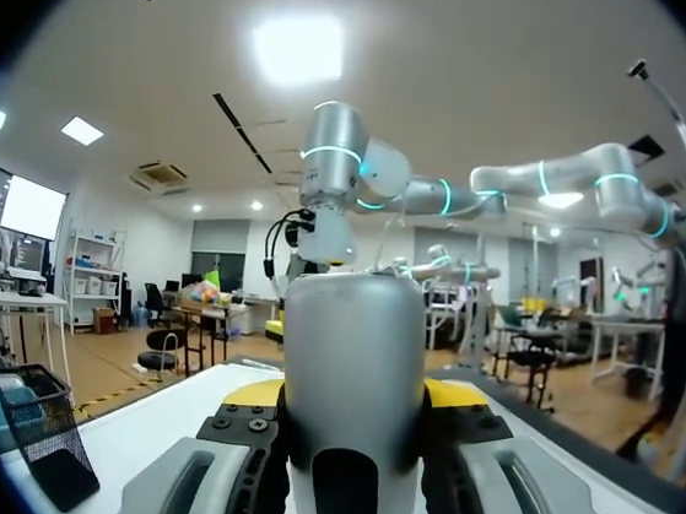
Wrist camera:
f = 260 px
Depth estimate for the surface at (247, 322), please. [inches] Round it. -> Looks like 195 in.
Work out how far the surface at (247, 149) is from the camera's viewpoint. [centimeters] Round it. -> Roughly 289 cm.
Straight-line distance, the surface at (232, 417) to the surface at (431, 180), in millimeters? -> It comes to 610 mm.
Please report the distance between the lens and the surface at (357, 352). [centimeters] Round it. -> Maybe 7 cm.
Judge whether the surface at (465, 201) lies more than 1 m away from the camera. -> No.
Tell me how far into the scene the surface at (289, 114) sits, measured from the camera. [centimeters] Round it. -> 229 cm or so.
